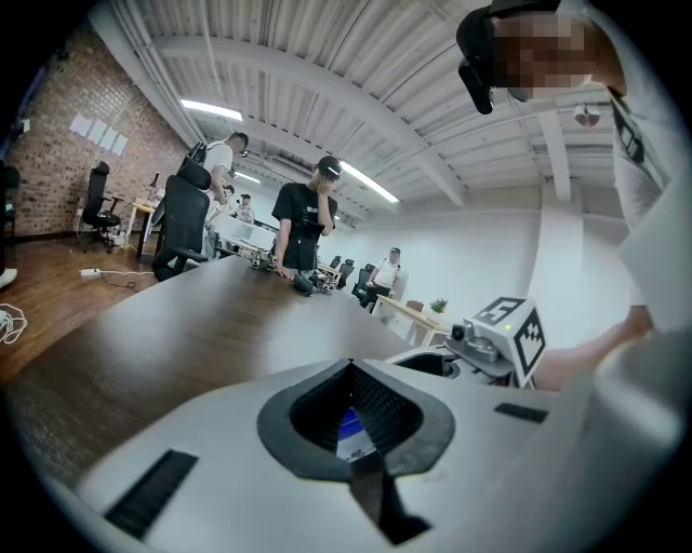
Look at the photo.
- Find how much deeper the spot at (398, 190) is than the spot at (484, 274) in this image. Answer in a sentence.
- The depth gap between the spot at (484, 274) and the farther spot at (398, 190) is 1.38 m.
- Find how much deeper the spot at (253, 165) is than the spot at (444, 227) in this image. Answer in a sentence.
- The depth gap between the spot at (444, 227) and the farther spot at (253, 165) is 1.06 m.
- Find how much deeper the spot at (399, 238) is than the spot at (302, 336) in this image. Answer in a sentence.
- The depth gap between the spot at (302, 336) and the farther spot at (399, 238) is 3.14 m.
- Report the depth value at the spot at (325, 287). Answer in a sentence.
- From where the picture was taken, the spot at (325, 287) is about 0.96 m away.
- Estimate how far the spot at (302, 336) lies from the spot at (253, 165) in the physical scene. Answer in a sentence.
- In the real scene, the spot at (253, 165) and the spot at (302, 336) are separated by 5.25 m, point to point.
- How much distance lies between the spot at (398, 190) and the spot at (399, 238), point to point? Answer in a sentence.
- Taking depth into account, the spot at (398, 190) and the spot at (399, 238) are 1.06 m apart.
